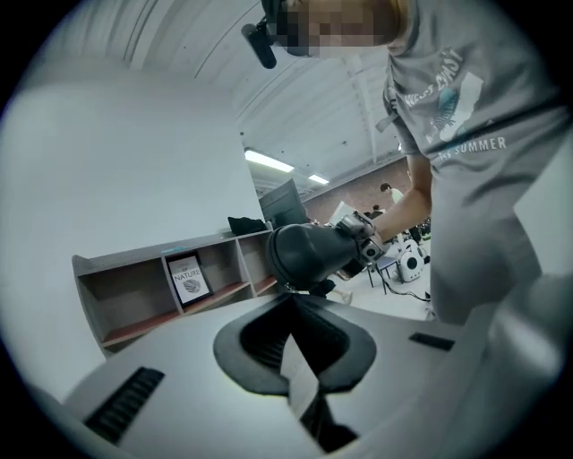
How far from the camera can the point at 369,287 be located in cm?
187.9

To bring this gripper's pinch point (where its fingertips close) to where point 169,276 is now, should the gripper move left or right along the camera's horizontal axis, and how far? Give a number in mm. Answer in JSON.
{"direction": "left", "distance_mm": 406}

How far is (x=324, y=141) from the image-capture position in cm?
262.7

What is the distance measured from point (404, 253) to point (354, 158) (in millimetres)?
3392

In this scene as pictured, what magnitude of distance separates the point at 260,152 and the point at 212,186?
1.412 m

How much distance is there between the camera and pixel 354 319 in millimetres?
65

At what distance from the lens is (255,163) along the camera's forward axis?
2.703m

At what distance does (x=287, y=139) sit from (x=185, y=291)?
2.701 m

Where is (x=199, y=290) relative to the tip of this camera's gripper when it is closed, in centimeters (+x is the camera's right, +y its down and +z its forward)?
(-37.7, 20.5, 36.2)

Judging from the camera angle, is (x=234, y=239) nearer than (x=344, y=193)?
Yes

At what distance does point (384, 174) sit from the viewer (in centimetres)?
407.7

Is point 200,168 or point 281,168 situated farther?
point 281,168

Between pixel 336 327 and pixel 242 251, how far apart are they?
74.4cm

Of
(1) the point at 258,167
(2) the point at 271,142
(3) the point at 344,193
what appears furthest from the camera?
(3) the point at 344,193

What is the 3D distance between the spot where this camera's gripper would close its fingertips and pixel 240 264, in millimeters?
557

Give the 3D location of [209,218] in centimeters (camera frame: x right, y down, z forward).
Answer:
(-41.1, -5.3, 64.2)

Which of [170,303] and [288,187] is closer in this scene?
[170,303]

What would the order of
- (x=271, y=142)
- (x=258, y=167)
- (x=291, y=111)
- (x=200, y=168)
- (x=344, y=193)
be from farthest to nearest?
(x=344, y=193), (x=258, y=167), (x=271, y=142), (x=291, y=111), (x=200, y=168)

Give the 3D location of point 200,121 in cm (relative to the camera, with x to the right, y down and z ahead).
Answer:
(-62.6, -75.8, 70.8)

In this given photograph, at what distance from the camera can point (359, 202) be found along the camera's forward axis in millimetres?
4611

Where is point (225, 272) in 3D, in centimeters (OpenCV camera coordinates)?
(-31.6, 21.8, 62.3)

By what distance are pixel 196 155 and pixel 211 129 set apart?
31.8 cm

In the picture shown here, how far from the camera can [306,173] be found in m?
3.899

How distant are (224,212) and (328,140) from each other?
9.611 ft

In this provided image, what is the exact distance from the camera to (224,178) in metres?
0.778

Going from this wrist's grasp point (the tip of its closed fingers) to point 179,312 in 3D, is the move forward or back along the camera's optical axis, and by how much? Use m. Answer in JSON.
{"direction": "forward", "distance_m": 0.228}

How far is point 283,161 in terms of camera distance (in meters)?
2.287
